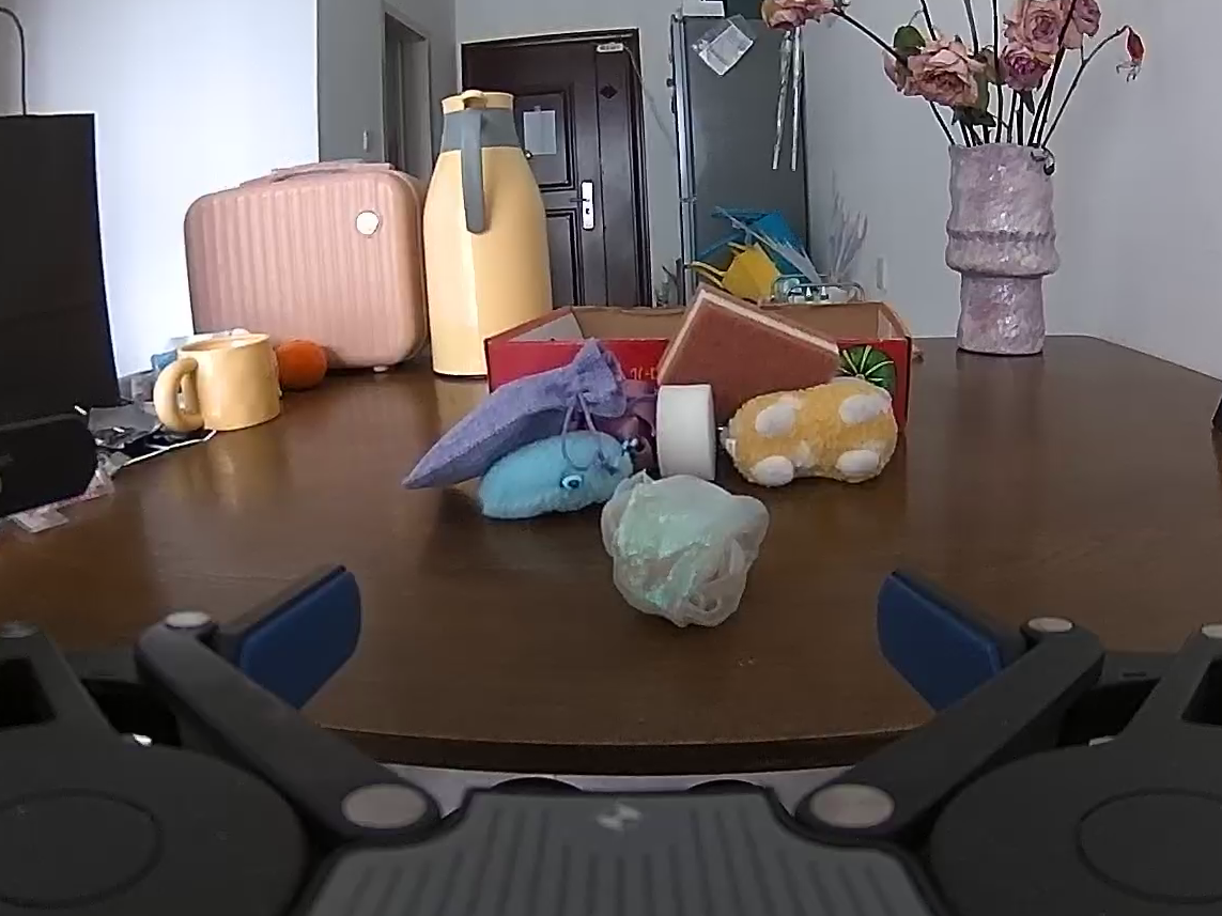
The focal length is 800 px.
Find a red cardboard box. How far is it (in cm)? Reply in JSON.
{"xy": [512, 351], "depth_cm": 62.1}
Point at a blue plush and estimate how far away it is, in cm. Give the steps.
Position in the image: (544, 480)
Endpoints: (476, 495), (632, 456)
Apparent size = √((632 - 476)² + (495 - 456)²) = 161 px
True size ≈ 9.0 cm
Distance from the camera = focal length × true size / apparent size = 800 × 9.0 / 161 = 44.7 cm
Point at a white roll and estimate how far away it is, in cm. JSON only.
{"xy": [685, 429], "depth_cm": 46.2}
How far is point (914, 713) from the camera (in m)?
0.240
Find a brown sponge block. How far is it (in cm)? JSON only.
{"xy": [743, 357], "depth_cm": 48.9}
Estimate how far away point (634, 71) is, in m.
4.928
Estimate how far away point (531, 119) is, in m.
5.033
